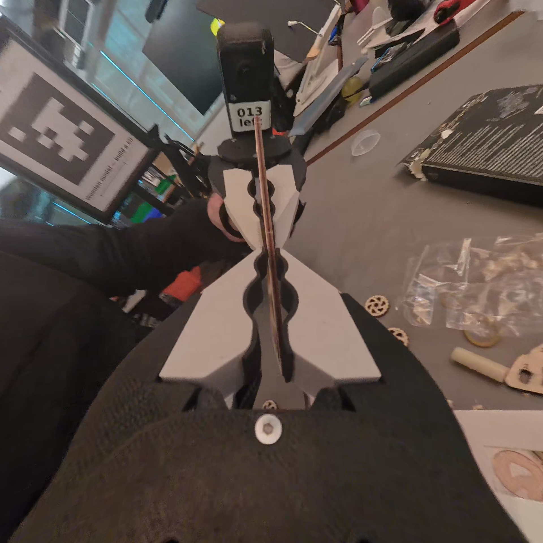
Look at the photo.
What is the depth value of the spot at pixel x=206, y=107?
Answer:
The depth of the spot at pixel x=206, y=107 is 325.9 centimeters.
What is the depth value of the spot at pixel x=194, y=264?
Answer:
The depth of the spot at pixel x=194, y=264 is 41.7 centimeters.
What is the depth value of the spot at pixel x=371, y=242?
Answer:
The depth of the spot at pixel x=371, y=242 is 26.4 centimeters.
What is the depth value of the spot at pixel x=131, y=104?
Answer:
The depth of the spot at pixel x=131, y=104 is 394.2 centimeters.
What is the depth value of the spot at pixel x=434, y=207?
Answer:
The depth of the spot at pixel x=434, y=207 is 23.1 centimeters.
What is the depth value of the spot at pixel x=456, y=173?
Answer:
The depth of the spot at pixel x=456, y=173 is 21.1 centimeters.
